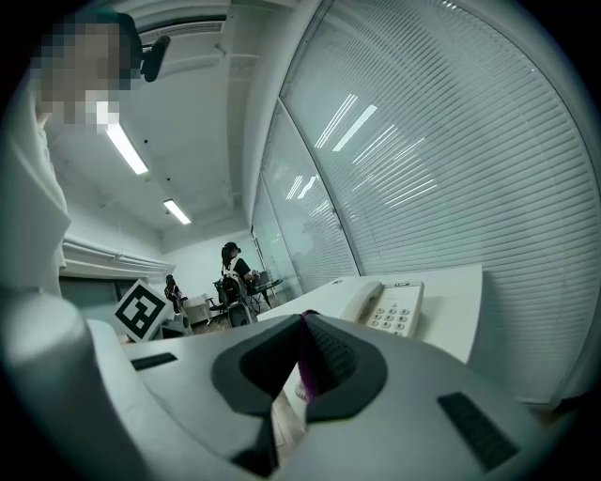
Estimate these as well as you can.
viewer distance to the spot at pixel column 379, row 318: 0.27 m
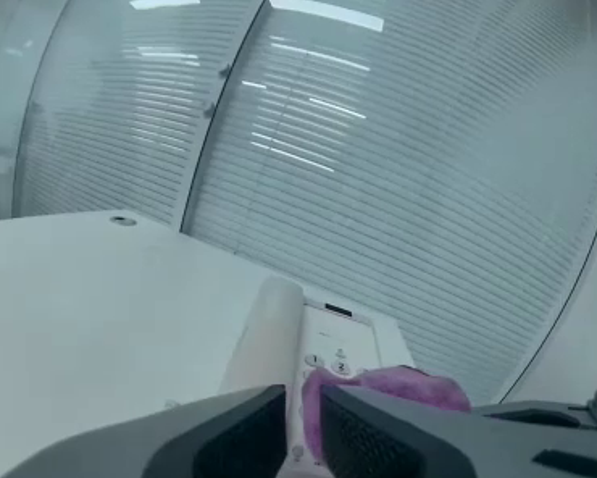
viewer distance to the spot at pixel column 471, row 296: 0.52 m
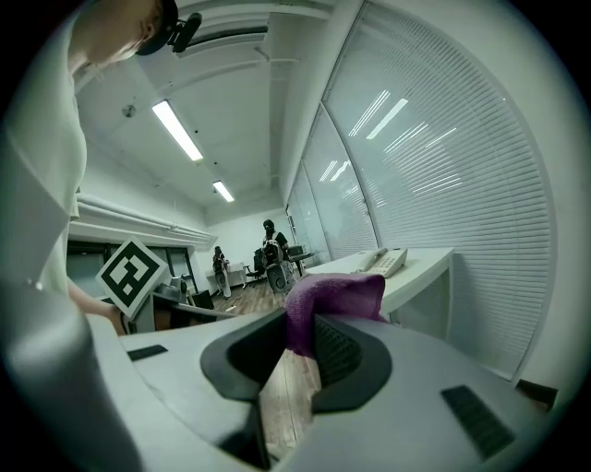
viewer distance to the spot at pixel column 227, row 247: 4.91 m
